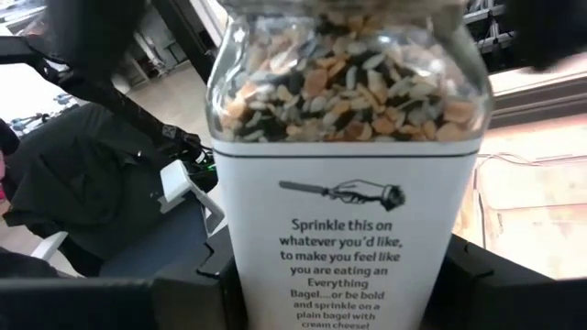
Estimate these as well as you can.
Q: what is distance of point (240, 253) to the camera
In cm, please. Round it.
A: ~6cm.
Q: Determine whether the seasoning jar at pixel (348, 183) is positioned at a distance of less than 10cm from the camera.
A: Yes.
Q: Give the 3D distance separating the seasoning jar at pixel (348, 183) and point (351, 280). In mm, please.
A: ~23mm.
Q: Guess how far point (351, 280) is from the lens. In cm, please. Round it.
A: ~6cm.
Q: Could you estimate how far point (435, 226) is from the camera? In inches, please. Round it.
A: ~2in.
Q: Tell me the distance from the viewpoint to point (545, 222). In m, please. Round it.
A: ~0.36m.
